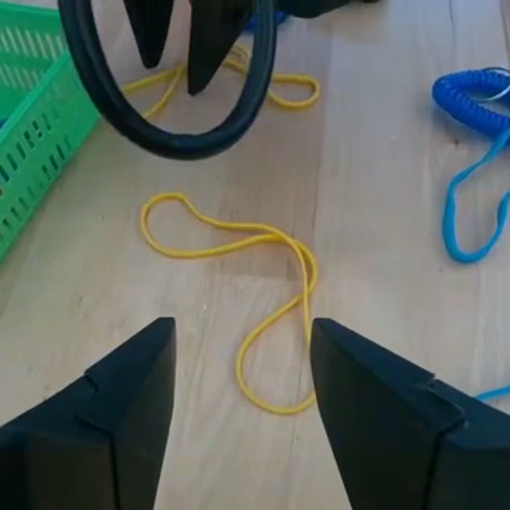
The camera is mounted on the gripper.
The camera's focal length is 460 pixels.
<question>Suppose the image is cut in two down the middle and only the right piece is saved. Is the blue coil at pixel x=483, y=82 in the saved piece?</question>
<answer>Yes</answer>
<question>From the wrist camera's view, which side of the blue coil faces away from the gripper: left or right?</question>
<answer>Right</answer>
